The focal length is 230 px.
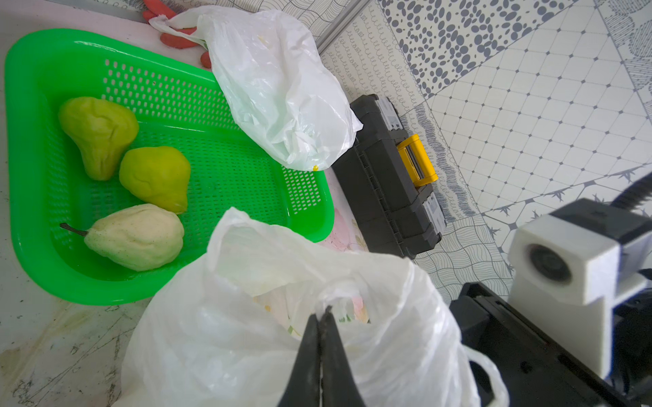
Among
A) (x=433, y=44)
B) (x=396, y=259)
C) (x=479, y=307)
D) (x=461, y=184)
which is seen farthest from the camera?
(x=461, y=184)

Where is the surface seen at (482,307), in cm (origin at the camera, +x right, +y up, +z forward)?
(11.4, -7.2, 16.1)

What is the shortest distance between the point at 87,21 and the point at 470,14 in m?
0.772

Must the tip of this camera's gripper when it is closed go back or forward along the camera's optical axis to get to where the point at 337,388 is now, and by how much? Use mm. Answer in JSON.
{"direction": "back", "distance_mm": 34}

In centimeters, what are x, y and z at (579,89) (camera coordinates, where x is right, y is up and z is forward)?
(56.7, 22.2, 50.1)

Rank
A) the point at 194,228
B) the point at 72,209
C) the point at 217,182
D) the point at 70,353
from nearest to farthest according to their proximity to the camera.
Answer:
the point at 70,353, the point at 72,209, the point at 194,228, the point at 217,182

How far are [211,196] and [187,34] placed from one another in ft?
0.913

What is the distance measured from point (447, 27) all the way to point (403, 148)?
318 mm

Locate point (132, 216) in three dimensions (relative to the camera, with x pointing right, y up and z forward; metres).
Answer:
(-0.199, -0.019, 0.241)

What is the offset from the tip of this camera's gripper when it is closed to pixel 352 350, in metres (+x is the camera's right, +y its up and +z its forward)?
(0.012, -0.007, -0.004)

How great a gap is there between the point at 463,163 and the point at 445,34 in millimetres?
327

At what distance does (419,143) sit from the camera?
0.576 meters

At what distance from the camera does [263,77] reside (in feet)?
1.268

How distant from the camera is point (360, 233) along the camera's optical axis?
657mm

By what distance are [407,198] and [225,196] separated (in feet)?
1.332

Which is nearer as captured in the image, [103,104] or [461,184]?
[103,104]

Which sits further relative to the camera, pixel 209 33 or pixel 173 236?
pixel 209 33

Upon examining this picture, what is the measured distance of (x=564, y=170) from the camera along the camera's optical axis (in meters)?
0.553

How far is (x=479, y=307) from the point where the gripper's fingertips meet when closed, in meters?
0.130

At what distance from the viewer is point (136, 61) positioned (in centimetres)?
27.2

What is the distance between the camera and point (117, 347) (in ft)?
0.809

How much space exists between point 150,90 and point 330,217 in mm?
325

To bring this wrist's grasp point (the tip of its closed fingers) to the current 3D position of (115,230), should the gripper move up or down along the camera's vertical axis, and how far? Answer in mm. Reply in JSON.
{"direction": "up", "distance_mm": 20}

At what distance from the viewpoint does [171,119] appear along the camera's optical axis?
356 mm

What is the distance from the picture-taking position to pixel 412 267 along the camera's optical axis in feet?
0.367

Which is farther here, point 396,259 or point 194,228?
point 194,228

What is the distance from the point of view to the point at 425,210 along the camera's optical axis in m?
0.569
